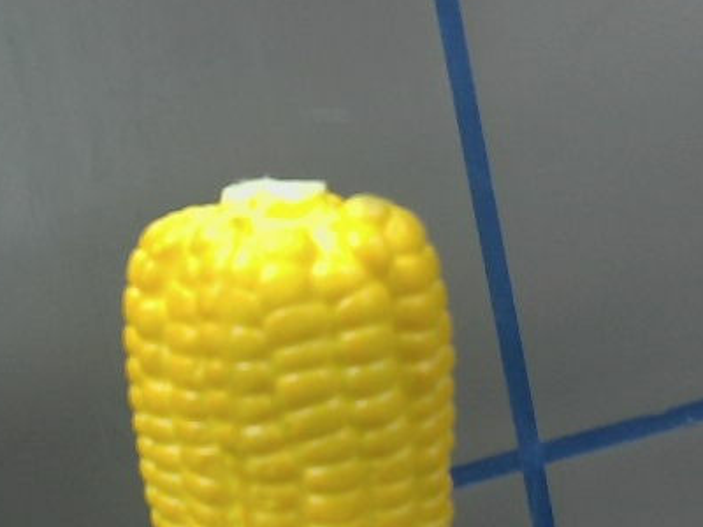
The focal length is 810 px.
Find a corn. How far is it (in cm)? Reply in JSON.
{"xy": [289, 329], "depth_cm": 10.6}
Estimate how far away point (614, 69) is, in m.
0.333
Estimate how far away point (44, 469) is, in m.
0.322
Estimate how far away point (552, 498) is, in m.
0.348
